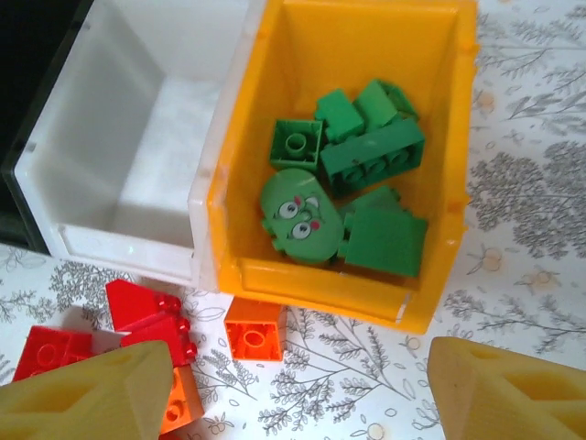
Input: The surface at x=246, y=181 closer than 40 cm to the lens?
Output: Yes.
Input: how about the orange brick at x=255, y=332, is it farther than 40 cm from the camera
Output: No.
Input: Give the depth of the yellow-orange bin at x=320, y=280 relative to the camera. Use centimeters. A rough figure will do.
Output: About 19 cm from the camera.
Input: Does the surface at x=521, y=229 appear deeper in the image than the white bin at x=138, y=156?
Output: No.
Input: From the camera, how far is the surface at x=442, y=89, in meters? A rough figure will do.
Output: The surface at x=442, y=89 sits about 0.21 m away.
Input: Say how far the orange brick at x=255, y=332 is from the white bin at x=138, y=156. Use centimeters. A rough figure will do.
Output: 17 cm or so.
